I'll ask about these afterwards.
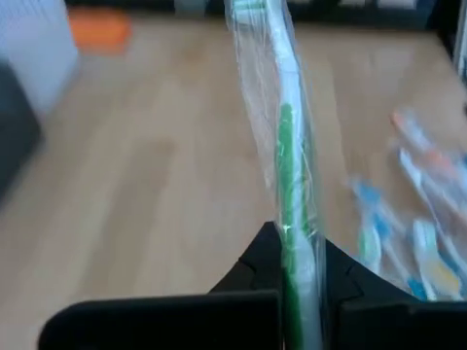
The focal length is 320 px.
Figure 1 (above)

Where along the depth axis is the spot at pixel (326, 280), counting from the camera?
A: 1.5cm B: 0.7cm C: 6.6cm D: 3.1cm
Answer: C
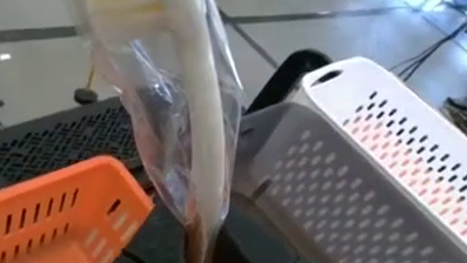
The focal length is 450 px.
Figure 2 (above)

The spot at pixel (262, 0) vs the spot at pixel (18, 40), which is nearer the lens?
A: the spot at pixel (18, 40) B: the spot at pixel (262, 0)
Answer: A
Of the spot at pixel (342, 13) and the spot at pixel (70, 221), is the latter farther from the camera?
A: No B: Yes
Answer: A
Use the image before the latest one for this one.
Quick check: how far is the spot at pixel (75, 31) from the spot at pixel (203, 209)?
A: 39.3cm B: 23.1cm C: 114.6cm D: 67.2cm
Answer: A
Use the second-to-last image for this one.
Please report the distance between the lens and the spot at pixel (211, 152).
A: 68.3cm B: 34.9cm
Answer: B
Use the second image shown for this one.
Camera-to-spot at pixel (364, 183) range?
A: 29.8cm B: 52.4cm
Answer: A
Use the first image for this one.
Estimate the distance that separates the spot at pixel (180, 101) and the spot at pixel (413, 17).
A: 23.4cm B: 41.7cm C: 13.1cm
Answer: B
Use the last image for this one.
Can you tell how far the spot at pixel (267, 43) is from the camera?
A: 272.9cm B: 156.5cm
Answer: A
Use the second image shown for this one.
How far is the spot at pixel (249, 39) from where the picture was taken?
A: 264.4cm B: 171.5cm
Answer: A
